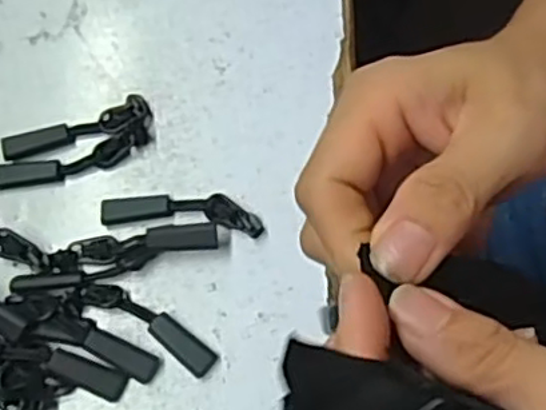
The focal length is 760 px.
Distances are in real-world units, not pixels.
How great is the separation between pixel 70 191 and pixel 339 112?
0.11 metres

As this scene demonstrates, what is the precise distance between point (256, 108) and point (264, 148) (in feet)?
0.05

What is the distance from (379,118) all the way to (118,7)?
0.454ft

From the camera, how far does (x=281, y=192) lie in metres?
0.27

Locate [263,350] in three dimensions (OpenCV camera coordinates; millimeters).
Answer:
(-2, 47, 258)

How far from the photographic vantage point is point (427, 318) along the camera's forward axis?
0.634ft

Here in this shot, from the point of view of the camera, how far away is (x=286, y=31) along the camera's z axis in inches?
11.44

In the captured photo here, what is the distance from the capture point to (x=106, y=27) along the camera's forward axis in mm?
297

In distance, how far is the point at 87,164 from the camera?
28.1 centimetres

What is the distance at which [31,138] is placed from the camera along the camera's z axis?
0.28m

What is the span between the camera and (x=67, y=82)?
0.958 feet

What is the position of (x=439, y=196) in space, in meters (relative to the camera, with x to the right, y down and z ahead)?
(0.045, -0.003, 0.202)

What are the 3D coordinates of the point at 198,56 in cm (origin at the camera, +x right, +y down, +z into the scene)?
(-2.8, -5.8, 29.1)

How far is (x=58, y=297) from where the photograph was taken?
0.26m

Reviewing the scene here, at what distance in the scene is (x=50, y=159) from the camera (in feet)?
0.92
